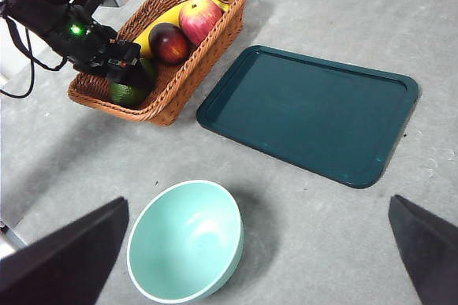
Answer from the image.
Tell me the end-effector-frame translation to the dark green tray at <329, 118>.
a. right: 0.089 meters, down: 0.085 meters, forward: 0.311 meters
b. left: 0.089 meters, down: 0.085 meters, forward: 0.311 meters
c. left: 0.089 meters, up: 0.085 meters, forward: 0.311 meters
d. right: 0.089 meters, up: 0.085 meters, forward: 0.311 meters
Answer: a. right: 0.089 meters, down: 0.085 meters, forward: 0.311 meters
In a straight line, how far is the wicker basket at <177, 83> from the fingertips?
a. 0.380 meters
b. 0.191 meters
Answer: a. 0.380 meters
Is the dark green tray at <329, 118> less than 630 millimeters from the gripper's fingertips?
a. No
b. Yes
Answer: b. Yes
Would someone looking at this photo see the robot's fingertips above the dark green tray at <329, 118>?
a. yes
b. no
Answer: b. no
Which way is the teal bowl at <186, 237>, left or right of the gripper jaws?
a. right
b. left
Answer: b. left
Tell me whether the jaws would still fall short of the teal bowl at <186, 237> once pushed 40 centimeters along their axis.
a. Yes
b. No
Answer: b. No
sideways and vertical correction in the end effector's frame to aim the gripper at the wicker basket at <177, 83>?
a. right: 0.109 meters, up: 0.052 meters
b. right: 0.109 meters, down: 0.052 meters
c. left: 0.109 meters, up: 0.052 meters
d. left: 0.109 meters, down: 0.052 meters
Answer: d. left: 0.109 meters, down: 0.052 meters
